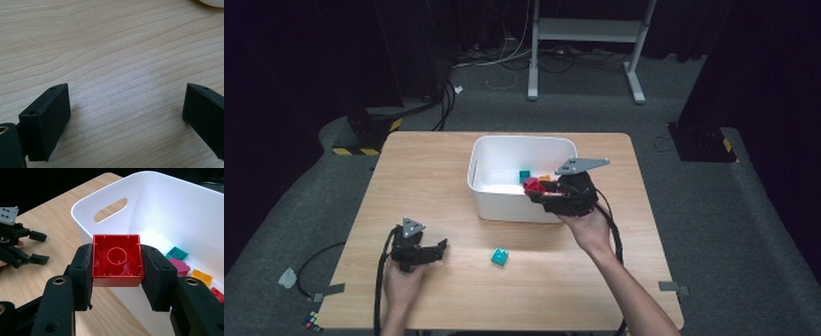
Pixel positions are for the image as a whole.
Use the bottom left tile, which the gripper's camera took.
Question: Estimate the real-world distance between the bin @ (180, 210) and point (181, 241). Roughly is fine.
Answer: 3 inches

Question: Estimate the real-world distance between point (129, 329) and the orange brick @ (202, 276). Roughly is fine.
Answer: 6 inches

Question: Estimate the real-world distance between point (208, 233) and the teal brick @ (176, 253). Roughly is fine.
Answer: 3 inches

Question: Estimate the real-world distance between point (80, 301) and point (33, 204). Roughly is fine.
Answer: 32 inches

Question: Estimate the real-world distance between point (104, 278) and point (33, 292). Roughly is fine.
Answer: 11 inches

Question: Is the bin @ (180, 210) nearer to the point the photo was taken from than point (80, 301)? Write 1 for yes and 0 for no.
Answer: 0

